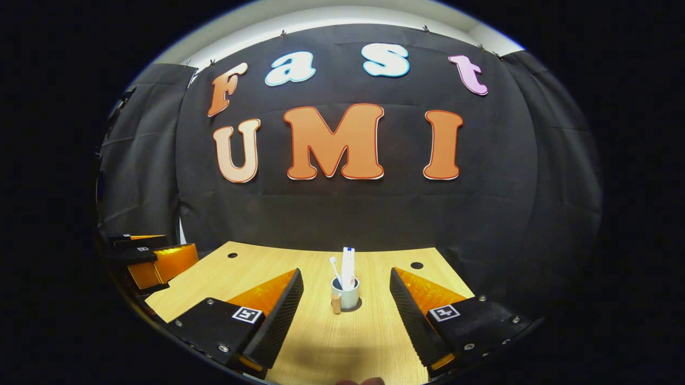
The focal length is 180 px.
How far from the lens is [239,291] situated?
1.261 feet

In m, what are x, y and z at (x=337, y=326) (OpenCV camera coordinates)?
(-0.013, 0.365, 0.296)

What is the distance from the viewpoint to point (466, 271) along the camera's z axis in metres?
0.646

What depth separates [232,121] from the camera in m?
0.605

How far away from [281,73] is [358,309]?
3.265 feet

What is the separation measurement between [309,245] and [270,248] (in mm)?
178

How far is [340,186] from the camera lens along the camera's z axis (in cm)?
65.1

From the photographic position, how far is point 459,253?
67.7 cm

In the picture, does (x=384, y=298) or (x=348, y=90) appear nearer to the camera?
(x=384, y=298)

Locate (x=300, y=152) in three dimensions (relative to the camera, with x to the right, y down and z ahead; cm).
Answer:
(-15.8, -17.3, 62.5)

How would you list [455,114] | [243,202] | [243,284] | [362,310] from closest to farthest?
[362,310] < [243,284] < [455,114] < [243,202]

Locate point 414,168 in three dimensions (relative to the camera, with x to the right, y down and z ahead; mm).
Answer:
(271, -102, 608)

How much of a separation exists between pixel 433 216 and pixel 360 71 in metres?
0.735

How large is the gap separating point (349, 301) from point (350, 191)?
0.434 meters

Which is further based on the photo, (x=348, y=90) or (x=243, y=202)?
(x=243, y=202)

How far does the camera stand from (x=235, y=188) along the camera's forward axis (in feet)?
2.259

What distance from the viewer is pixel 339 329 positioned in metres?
0.289

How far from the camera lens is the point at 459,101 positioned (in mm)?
501

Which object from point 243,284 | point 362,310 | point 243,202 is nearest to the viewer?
point 362,310

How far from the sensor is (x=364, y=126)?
581 mm

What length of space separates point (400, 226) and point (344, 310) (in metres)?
0.439

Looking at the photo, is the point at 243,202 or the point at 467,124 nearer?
the point at 467,124

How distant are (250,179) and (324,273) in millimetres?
525
